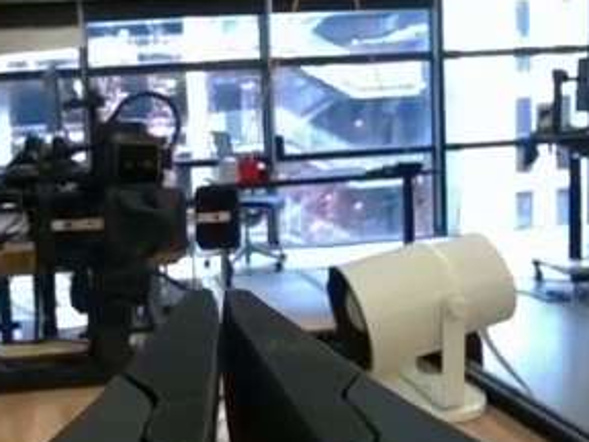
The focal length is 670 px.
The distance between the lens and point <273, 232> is 176.3 inches.
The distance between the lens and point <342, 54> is 182.0 inches.
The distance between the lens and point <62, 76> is 161.2 inches.
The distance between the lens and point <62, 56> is 163.8 inches.
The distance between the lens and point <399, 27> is 185.6 inches.
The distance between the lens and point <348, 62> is 182.6 inches.
